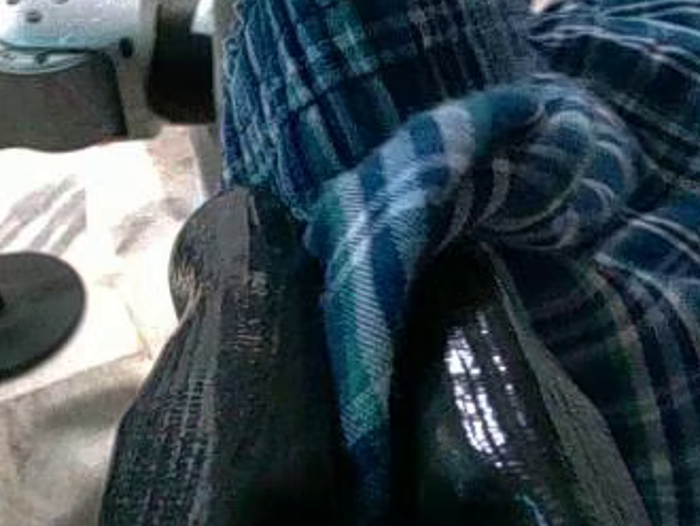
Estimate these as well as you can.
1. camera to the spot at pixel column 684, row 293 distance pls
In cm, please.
Approx. 12.3 cm.
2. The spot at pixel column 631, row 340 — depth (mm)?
Approx. 115 mm.
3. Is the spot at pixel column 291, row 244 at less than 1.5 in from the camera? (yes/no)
No.
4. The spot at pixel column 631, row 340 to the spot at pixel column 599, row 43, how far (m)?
Approx. 0.070 m.
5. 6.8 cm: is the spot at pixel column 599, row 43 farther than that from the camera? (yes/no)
Yes.
